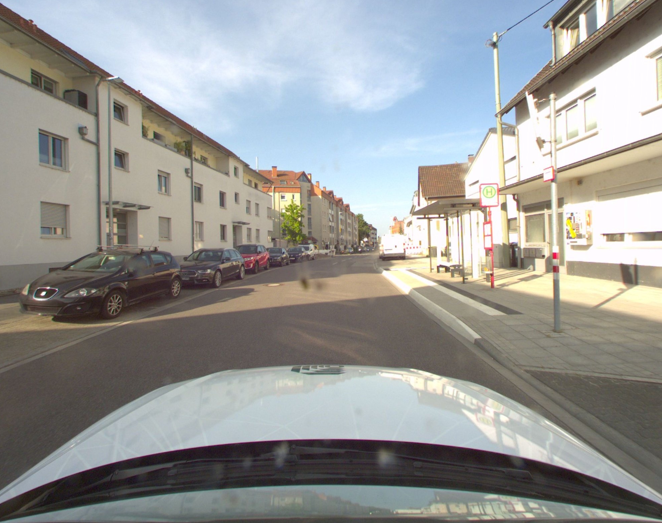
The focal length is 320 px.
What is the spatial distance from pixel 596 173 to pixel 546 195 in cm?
209

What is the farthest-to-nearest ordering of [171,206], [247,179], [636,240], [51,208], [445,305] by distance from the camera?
[247,179], [171,206], [51,208], [636,240], [445,305]

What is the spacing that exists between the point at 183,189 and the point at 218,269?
37.1ft

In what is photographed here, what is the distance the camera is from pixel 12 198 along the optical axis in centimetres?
1059

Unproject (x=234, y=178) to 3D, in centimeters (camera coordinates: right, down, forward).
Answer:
(-880, -744, 2844)

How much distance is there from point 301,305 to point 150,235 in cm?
1369

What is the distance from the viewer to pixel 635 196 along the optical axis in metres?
8.60

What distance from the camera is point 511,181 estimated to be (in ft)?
51.7

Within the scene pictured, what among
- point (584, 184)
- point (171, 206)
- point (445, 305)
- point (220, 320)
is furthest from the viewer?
point (171, 206)

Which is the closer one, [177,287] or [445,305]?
[445,305]

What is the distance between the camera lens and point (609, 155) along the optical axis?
25.5ft

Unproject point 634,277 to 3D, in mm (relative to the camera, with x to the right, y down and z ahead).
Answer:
(7646, 377, 8714)

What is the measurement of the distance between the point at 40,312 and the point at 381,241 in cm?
2479

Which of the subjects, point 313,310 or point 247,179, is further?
point 247,179

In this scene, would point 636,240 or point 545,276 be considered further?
point 545,276

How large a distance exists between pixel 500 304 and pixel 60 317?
9285 millimetres

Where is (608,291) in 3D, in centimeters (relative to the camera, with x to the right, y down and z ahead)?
(623, 65, 776)

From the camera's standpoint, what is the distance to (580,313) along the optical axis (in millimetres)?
5940

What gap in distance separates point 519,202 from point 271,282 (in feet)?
34.0

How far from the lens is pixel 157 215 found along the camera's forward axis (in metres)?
18.1

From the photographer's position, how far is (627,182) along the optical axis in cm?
869

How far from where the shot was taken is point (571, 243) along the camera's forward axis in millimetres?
10282

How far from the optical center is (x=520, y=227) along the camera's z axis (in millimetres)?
13218
